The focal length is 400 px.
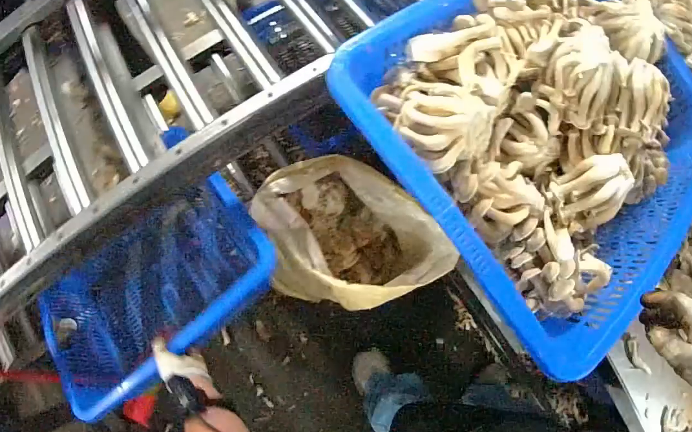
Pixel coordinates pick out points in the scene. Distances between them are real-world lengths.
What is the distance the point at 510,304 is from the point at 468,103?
233 mm

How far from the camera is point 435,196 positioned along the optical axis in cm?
39.2

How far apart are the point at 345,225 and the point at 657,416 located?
2.789ft

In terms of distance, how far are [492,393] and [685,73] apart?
3.615ft

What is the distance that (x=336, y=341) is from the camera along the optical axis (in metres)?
1.287

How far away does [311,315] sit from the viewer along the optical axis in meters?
1.305

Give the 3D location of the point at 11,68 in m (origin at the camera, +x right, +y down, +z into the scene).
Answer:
(-0.810, -0.326, 0.652)

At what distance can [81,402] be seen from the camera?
624 millimetres

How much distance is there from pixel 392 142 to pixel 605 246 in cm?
43.7

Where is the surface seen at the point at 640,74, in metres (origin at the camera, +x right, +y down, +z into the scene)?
(0.408, -0.181, 0.410)

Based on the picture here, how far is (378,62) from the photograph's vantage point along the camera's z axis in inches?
17.33

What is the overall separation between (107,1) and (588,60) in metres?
1.249

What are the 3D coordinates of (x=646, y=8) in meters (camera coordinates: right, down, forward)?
(0.488, -0.315, 0.433)

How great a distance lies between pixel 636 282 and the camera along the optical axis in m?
0.420

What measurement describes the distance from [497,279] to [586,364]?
164 millimetres

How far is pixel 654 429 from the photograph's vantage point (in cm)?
54.1

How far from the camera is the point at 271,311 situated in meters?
1.292

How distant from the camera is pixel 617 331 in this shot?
0.396 meters
